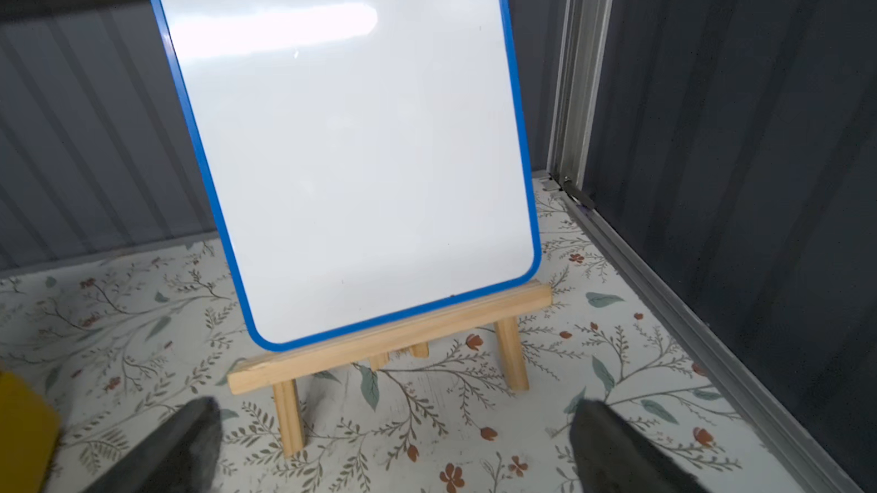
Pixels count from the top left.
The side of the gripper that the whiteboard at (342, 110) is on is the left.
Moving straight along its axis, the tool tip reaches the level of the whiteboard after 0.172m.
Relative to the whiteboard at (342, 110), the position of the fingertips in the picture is lower.
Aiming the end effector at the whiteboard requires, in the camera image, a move up.
